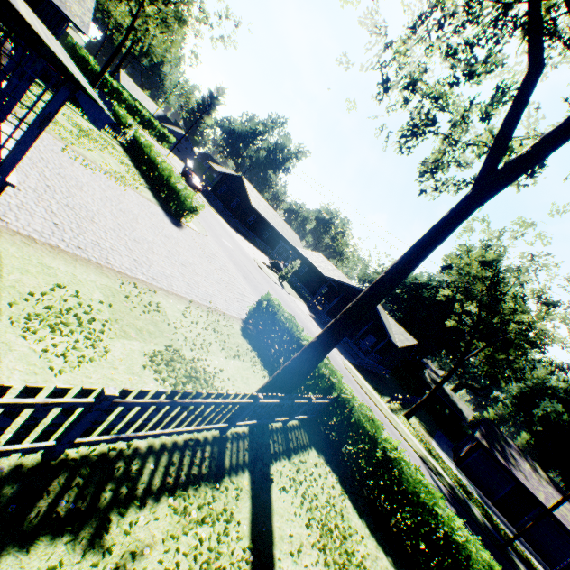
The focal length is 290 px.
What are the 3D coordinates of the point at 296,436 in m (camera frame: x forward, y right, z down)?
(9.14, 0.36, 4.78)

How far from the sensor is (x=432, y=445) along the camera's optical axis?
2766cm

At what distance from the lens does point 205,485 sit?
5231 millimetres

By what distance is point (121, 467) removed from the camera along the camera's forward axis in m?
4.37

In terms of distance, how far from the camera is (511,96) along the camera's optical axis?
8.40m

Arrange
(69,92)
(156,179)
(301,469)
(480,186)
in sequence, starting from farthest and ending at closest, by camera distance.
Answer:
1. (156,179)
2. (301,469)
3. (480,186)
4. (69,92)

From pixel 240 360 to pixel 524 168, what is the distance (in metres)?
9.65

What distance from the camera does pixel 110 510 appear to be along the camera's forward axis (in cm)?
384

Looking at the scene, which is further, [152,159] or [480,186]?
[152,159]

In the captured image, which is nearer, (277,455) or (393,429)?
(277,455)

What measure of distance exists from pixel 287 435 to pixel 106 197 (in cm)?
1227

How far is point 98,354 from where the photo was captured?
5664 mm

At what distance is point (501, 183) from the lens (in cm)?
693

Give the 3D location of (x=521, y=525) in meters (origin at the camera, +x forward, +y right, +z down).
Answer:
(25.63, 21.02, 21.33)

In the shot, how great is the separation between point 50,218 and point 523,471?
39.9 metres

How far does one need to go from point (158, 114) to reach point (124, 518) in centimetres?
8792

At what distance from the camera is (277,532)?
5.64 meters

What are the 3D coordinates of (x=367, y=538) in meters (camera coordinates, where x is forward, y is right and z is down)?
(7.76, 2.22, 6.82)

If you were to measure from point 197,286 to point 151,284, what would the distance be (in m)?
3.19

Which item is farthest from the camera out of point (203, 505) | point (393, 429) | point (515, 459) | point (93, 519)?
point (515, 459)

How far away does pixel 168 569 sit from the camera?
3.79 m

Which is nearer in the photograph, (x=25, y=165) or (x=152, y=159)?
(x=25, y=165)

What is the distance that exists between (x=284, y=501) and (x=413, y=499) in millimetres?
4726
